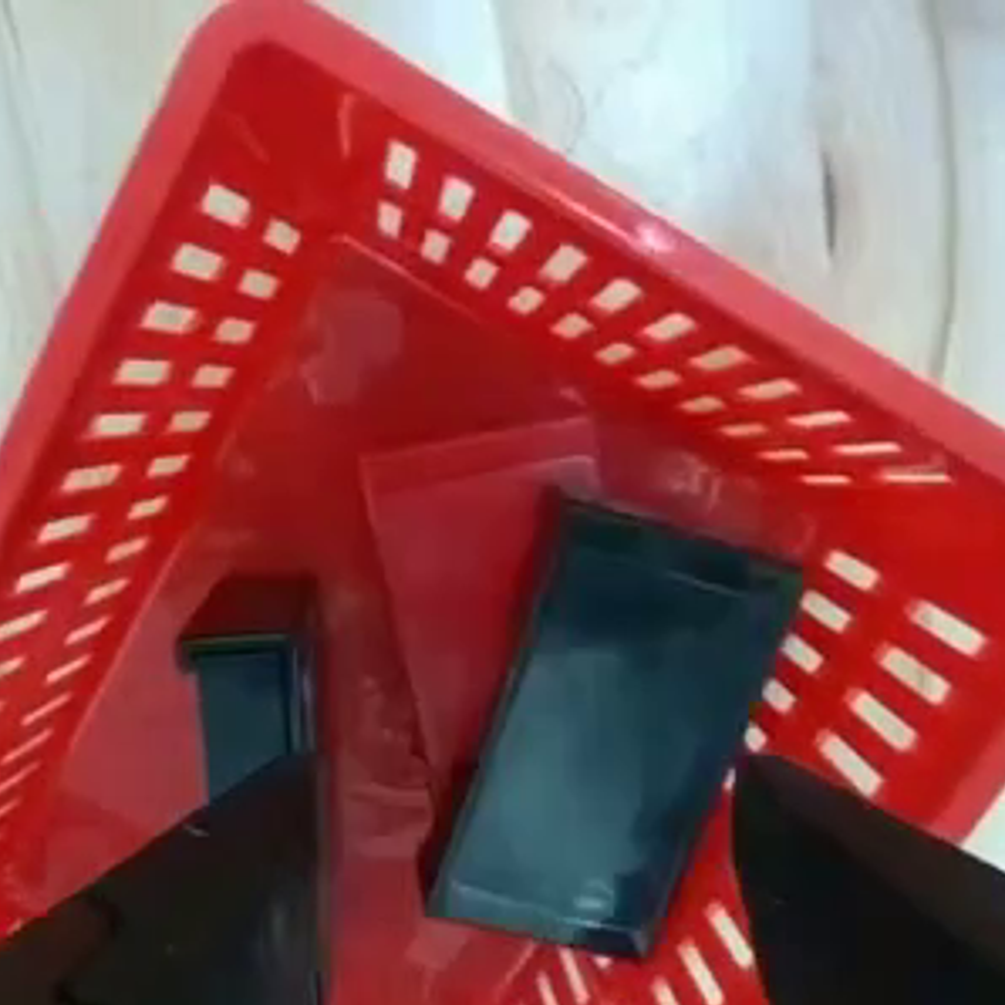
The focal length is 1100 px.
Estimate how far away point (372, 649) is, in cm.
17.4
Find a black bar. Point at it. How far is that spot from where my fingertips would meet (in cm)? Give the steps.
Where the fingertips would meet: at (531, 799), depth ≈ 10.9 cm
Black bar: at (612, 730), depth ≈ 14.6 cm
Forward = object depth - fingertip depth = 14.6 - 10.9 = 3.7 cm
Right of the fingertips ≈ 1.4 cm
Down from the fingertips ≈ -0.3 cm
Total distance = √(forward² + right² + down²) = √(3.7² + 1.4² + (-0.3)²) = 4.0 cm
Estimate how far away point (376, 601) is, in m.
0.17
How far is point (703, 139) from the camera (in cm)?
15.8
